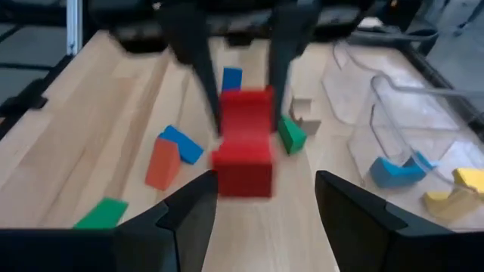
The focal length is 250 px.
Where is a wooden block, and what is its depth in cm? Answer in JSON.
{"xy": [163, 168], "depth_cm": 29.5}
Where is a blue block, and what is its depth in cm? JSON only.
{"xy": [190, 150], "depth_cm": 32.9}
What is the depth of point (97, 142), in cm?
33.7
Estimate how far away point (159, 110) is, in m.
0.390
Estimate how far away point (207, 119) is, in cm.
38.4
